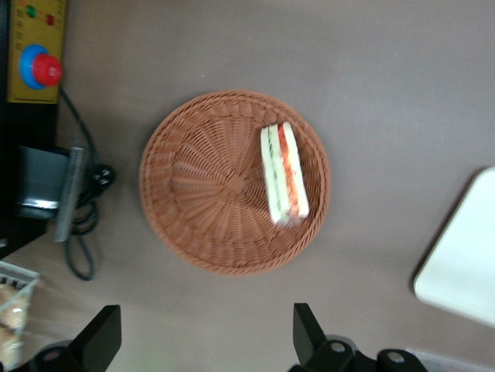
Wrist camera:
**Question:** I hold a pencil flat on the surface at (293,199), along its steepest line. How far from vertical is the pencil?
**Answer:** Around 54°

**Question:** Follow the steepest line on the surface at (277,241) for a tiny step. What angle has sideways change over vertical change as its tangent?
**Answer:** Around 34°

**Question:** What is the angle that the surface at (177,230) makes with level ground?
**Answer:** Around 43°

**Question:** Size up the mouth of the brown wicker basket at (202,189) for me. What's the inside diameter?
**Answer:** Around 27cm

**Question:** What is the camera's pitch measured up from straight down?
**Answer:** Around 14°

